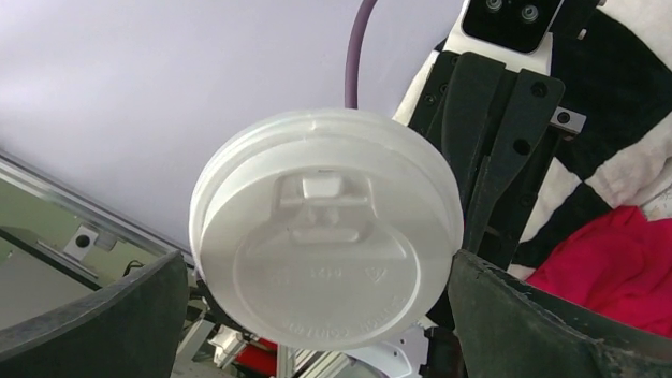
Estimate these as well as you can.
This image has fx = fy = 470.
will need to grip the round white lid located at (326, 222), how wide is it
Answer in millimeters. 83 mm
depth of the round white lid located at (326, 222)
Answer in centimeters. 13.6 cm
